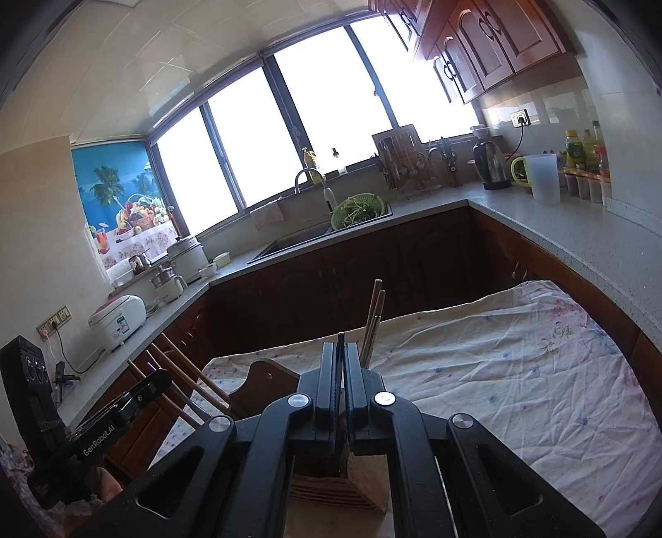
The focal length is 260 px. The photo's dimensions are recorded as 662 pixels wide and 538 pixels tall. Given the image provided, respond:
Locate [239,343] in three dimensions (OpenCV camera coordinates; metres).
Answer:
(-0.610, 0.375, 1.493)

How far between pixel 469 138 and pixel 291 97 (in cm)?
128.3

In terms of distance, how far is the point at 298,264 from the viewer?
47.97 inches

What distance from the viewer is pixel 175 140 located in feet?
5.549

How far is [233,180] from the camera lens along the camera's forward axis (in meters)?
1.813

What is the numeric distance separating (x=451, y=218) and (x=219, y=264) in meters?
1.427

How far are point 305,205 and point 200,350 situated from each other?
1.099 m

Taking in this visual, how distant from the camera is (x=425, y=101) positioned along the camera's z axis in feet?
4.422

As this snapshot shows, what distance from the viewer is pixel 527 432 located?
18.6 centimetres

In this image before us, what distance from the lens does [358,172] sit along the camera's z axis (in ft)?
4.889

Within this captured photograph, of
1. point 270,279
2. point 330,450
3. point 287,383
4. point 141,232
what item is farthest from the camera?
point 141,232

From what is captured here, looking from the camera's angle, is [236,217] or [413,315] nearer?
[413,315]

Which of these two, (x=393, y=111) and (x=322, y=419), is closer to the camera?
(x=322, y=419)

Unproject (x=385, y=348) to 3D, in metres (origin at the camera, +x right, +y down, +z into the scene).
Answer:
(0.082, 0.108, 0.414)

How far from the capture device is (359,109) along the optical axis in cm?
146.1

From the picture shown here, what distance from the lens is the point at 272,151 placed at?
1691 mm

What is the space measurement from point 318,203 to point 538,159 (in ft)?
4.265

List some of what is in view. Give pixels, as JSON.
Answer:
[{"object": "grey counter", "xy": [558, 232]}]
